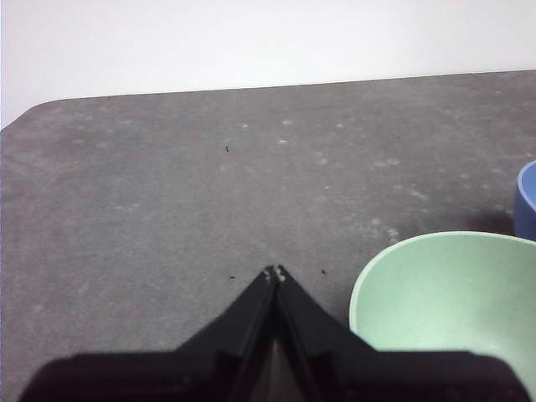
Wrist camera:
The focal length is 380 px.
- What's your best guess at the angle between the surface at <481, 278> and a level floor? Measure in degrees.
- approx. 70°
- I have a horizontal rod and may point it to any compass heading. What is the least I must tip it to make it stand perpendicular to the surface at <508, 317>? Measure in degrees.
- approx. 27°
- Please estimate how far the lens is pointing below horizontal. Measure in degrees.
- approx. 32°
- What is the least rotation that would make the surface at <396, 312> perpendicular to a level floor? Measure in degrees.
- approx. 22°
